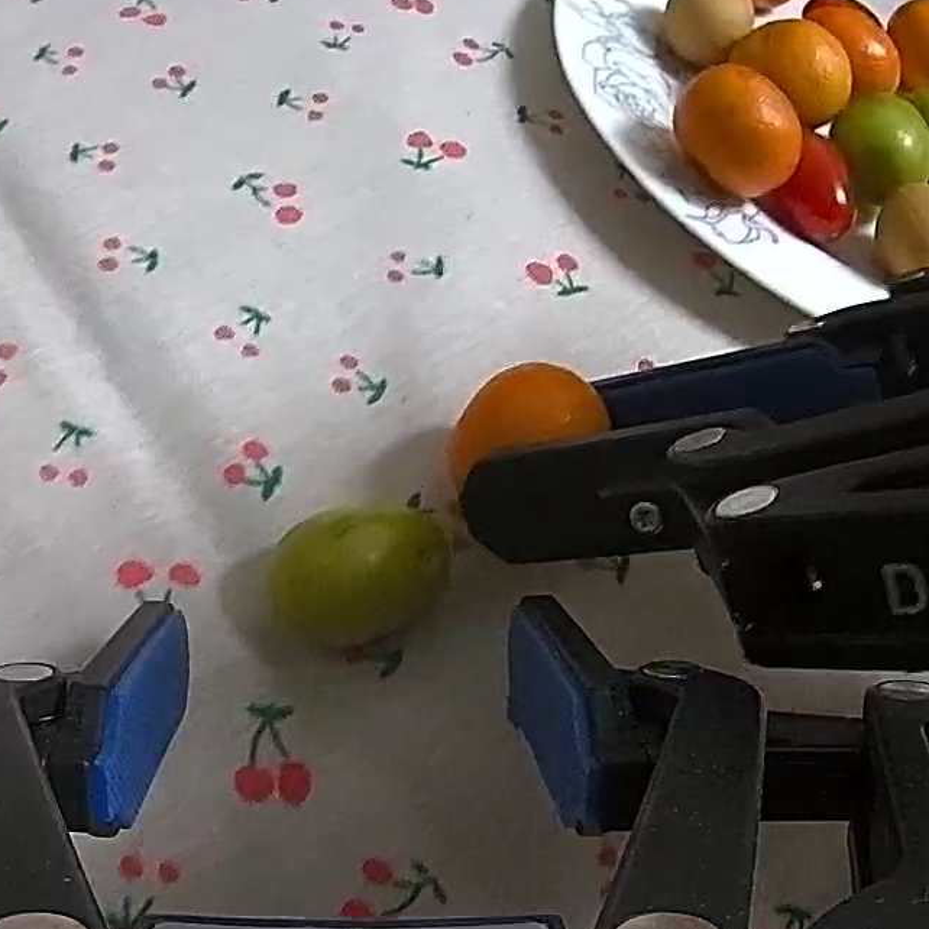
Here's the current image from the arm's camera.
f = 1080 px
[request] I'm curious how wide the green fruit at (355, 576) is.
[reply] 3.0 cm
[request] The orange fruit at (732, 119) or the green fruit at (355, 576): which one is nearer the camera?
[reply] the green fruit
